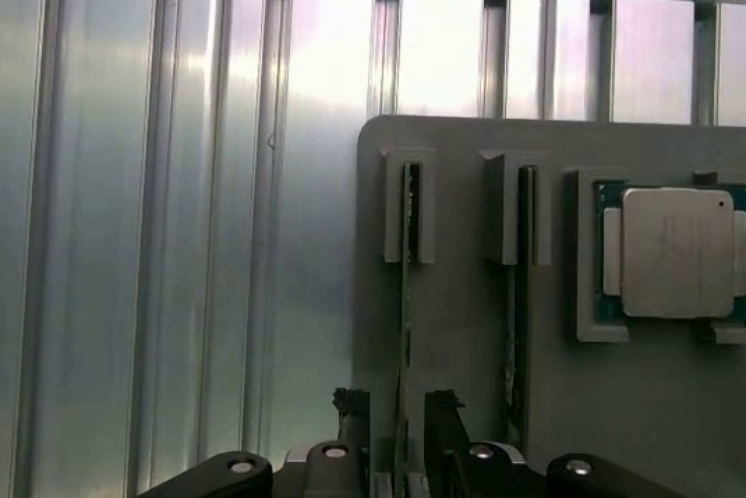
Sliding the square silver processor straight sideways out of the frame, which way is the longer trip, left or right?
Answer:
Left.
If the image were flipped top to bottom before planning, on which side, left or right, would the grey holder plate @ (689, 412) appear?
Answer:
Right.
